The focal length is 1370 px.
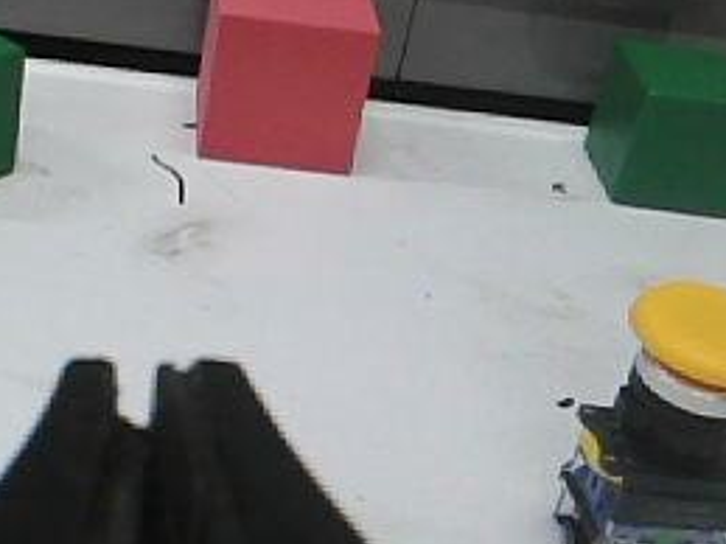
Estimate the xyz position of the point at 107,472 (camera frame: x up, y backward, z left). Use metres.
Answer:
(-0.014, -0.099, 0.018)

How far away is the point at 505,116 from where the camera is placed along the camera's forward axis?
60.6 centimetres

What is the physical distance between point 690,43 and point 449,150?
4.46 inches

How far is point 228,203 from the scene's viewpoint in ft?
1.625

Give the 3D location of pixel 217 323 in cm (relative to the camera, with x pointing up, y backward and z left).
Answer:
(-1.6, -43.2, 4.6)

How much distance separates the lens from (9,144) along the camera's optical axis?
1.551ft

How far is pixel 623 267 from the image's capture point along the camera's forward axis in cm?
51.4

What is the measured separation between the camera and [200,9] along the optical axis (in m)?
0.564

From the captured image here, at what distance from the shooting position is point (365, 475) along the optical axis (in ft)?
1.277

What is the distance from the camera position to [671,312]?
0.345 metres

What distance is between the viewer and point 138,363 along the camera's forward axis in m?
0.408

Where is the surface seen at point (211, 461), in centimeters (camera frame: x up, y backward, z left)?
(-1.3, -9.6, 1.1)

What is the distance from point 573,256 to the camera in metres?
0.514

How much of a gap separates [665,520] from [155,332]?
15.6 cm
